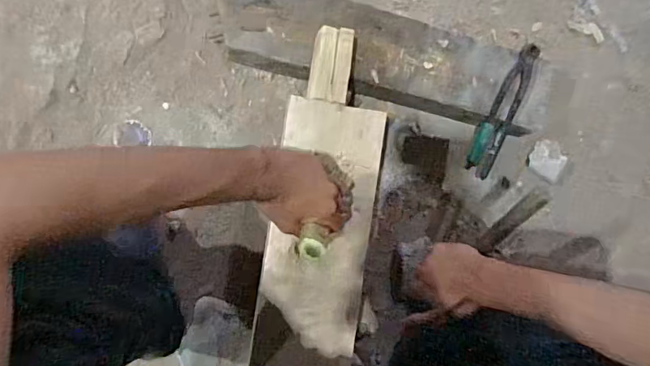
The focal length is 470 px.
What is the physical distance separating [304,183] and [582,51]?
0.635 meters

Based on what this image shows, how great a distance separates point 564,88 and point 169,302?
29.34 inches

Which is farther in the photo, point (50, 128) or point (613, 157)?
point (613, 157)

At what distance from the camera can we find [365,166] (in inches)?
25.76

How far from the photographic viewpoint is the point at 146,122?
72.6cm

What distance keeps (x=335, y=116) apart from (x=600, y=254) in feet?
1.805

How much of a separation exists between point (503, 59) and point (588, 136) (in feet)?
0.806

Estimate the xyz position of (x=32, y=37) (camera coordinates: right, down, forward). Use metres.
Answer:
(-0.423, -0.209, 0.687)

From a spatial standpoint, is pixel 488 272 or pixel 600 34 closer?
pixel 488 272

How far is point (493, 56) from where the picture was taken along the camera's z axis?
2.439 feet

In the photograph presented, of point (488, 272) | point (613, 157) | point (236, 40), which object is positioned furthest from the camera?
point (613, 157)

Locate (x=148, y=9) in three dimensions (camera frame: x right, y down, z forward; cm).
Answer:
(-26.7, -26.2, 72.2)

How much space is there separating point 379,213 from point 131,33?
475mm

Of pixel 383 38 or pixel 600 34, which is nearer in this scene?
pixel 383 38

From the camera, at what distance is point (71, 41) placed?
69.9cm

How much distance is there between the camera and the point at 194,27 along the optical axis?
738 mm

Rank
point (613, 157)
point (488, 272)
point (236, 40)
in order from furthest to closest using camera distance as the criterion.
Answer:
1. point (613, 157)
2. point (236, 40)
3. point (488, 272)

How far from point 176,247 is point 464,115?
54.1cm

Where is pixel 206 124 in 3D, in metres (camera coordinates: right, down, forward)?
(-0.187, -0.091, 0.745)

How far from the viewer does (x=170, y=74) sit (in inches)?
28.84

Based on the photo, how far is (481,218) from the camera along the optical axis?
804mm

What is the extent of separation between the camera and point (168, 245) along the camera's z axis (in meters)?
0.696

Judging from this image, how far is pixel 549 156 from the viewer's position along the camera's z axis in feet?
2.658
